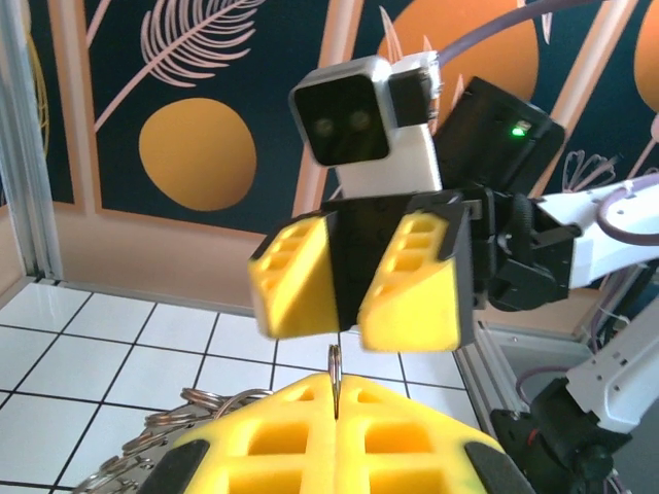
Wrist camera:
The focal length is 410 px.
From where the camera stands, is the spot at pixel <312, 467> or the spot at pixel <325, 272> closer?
spot at pixel <312, 467>

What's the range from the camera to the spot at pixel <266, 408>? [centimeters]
7.5

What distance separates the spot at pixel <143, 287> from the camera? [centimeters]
74.1

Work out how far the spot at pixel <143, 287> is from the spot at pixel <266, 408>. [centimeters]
74.2

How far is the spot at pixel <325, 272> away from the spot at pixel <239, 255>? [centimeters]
54.6

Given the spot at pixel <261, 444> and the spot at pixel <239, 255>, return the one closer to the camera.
spot at pixel <261, 444>

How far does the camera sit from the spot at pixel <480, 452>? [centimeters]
6.1

